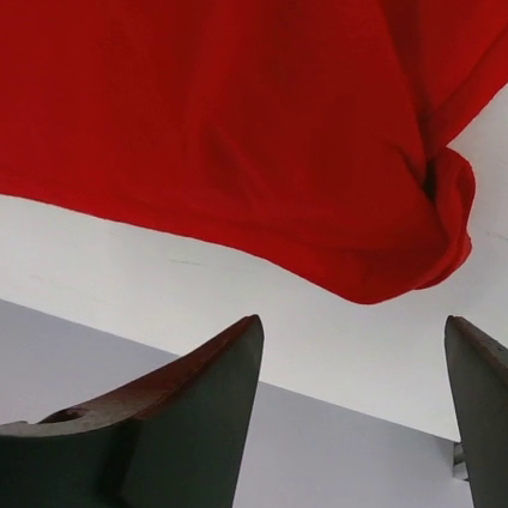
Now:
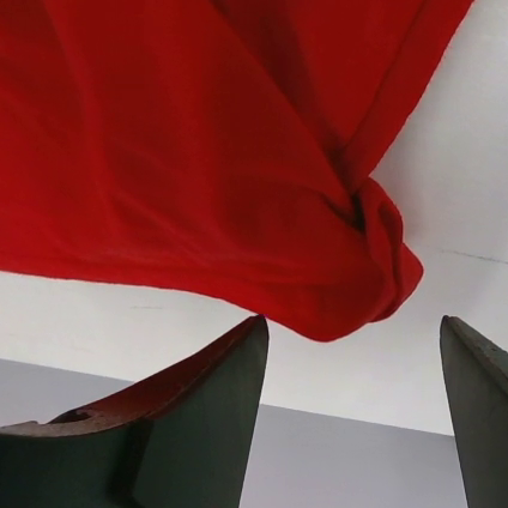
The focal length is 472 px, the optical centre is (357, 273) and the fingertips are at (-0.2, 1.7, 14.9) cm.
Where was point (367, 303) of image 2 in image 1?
[418, 269]
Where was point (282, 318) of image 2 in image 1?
[324, 281]
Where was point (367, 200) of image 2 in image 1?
[444, 168]
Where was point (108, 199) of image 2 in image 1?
[198, 136]
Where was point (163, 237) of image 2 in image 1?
[237, 184]
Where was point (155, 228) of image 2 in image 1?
[234, 170]
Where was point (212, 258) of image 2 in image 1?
[275, 212]
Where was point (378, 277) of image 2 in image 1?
[438, 243]
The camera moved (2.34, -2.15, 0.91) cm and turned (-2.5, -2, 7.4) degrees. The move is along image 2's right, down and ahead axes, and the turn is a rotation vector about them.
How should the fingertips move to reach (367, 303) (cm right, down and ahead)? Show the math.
Match in image 1: (418, 269)
Lens distortion: small
With the camera's turn undone = (418, 269) rotated by (2.5, 2, -7.4) degrees = (433, 239)
Parallax in x = 433 - 367 = 66 px
Pixels from centre = 433 - 357 = 76 px
Depth = (focal length * move right - pixels from centre * move ahead) / parallax = (472 * 2.34 - 76 * 0.91) / 66 = (1104.48 - 69.16) / 66 = 1035.32 / 66 = 15.7 cm
Right of the camera = (x - centre x) * depth / focal length = (367 - 357) * 15.7 / 472 = 0.3 cm
Down from the camera = (y - centre y) * depth / focal length = (303 - 273) * 15.7 / 472 = 1.0 cm
Offset = (right, down, depth) - fingertips = (0.3, 1.0, 15.7) - (-0.2, 1.7, 14.9) = (0.5, -0.7, 0.8) cm
Between the fingers? maybe
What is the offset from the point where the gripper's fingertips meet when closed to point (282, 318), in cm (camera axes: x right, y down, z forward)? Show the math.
Match in image 1: (324, 281)
Lens distortion: small
With the camera's turn undone = (324, 281) rotated by (2.5, 2, -7.4) degrees = (340, 264)
Parallax in x = 340 - 282 = 58 px
Pixels from centre = 340 - 357 = -17 px
Depth = (focal length * move right - pixels from centre * move ahead) / parallax = (472 * 2.34 - (-17) * 0.91) / 58 = (1104.48 - (-15.47)) / 58 = 1119.95 / 58 = 19.3 cm
Right of the camera = (x - centre x) * depth / focal length = (282 - 357) * 19.3 / 472 = -3.1 cm
Down from the camera = (y - centre y) * depth / focal length = (318 - 273) * 19.3 / 472 = 1.8 cm
Offset = (right, down, depth) - fingertips = (-3.1, 1.8, 19.3) - (-0.2, 1.7, 14.9) = (-2.9, 0.1, 4.4) cm
Between the fingers? no
